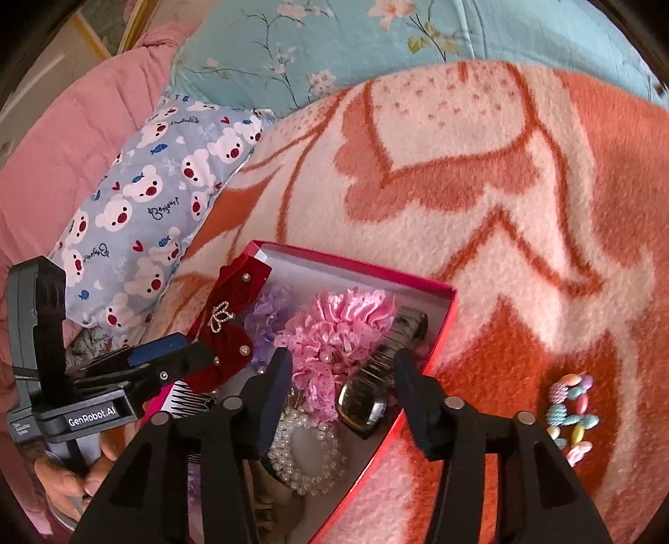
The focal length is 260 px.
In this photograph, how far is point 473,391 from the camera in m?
0.124

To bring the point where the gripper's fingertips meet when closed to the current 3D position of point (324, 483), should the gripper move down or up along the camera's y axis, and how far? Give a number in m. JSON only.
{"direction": "down", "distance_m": 0.079}

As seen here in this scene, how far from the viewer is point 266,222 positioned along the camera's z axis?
31.1cm

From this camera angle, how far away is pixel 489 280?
6.02 inches

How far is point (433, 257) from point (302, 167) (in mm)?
227

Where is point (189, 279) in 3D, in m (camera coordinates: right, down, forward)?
(-0.227, -0.012, 0.343)

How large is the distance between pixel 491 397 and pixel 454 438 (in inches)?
3.09

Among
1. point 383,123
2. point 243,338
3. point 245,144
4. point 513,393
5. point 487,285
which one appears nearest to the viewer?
point 513,393

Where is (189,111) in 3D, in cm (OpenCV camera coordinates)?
(-29.4, -34.5, 35.4)

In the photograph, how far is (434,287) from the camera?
14.4 centimetres

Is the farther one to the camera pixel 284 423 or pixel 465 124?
pixel 465 124

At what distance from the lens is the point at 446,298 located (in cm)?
14.3

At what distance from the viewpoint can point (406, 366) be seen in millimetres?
101

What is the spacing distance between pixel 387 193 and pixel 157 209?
1.159 feet

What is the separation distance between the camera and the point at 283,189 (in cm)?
32.1

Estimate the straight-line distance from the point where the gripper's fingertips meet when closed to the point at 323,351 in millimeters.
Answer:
17

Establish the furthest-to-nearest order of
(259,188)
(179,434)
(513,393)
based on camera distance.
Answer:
(259,188)
(513,393)
(179,434)

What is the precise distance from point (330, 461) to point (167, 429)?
102mm

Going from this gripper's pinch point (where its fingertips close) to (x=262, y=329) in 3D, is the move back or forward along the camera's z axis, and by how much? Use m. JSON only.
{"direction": "forward", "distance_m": 0.052}

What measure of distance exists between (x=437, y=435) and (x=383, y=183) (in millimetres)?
225

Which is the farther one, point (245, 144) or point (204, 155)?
point (245, 144)

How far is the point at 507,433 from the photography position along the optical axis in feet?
0.204

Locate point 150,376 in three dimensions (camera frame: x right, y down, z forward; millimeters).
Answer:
(-107, 51, 111)

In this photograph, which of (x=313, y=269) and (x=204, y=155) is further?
(x=204, y=155)

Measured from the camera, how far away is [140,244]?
12.35 inches

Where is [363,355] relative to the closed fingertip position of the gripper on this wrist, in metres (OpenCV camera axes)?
(0.012, 0.001, 0.010)

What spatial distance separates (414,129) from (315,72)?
208mm
